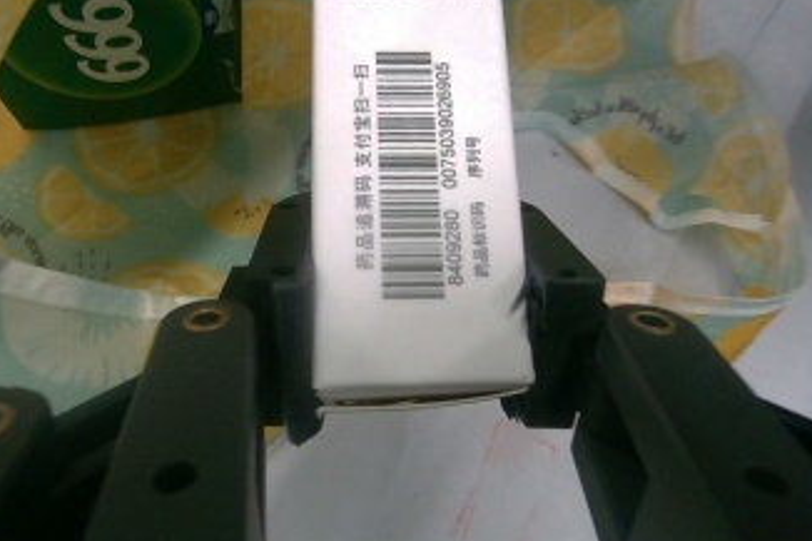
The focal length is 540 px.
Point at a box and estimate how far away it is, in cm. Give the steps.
Pixel: (414, 178)
Endpoints: (312, 198), (516, 191)
Size in pixels = sqrt((516 - 312)**2 + (198 - 191)**2) = 204 px
True size ~ 3.5 cm
Distance from the camera = focal length * true size / size in pixels = 540 * 3.5 / 204 = 9.3 cm
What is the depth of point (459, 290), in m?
0.087
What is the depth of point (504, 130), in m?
0.097
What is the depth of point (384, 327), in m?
0.085
